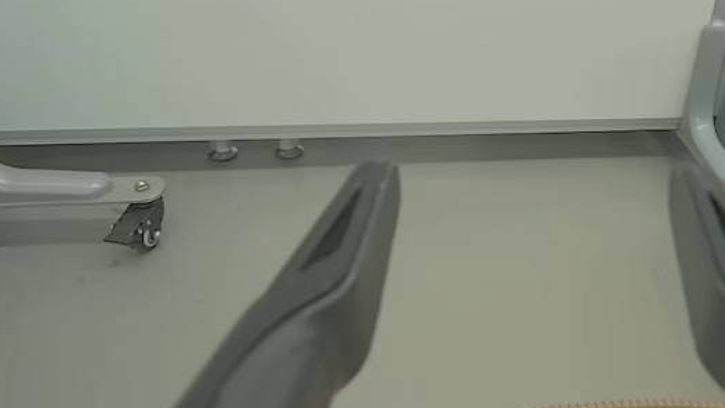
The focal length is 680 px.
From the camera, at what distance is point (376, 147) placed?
1021 millimetres

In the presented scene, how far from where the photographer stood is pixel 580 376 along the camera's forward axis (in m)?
0.684

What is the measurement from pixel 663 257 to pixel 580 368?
21.9cm

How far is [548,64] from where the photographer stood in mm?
890

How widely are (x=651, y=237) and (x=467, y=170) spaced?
27.8 centimetres

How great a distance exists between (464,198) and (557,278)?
0.188m

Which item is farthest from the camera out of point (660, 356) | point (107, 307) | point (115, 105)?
point (115, 105)

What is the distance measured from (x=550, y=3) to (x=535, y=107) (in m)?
0.154

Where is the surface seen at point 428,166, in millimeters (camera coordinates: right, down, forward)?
(97, -54, 990)

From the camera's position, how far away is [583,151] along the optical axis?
1003mm

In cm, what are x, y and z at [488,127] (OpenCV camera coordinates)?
(17.7, -10.7, 94.5)

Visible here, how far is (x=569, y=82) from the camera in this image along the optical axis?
2.975 feet

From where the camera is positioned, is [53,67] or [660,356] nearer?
[660,356]

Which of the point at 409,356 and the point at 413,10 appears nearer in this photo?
the point at 409,356

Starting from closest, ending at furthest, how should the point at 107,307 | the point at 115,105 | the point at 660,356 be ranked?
the point at 660,356
the point at 107,307
the point at 115,105

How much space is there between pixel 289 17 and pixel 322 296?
2.653ft

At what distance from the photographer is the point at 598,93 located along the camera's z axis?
91.8cm

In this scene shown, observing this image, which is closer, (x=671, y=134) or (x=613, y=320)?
(x=613, y=320)

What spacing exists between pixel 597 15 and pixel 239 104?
1.583ft

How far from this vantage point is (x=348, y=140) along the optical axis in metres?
1.046

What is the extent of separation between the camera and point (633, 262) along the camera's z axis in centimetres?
81.0

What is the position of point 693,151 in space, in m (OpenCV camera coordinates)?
(0.463, -0.071, 0.886)

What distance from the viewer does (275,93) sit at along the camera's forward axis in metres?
0.913
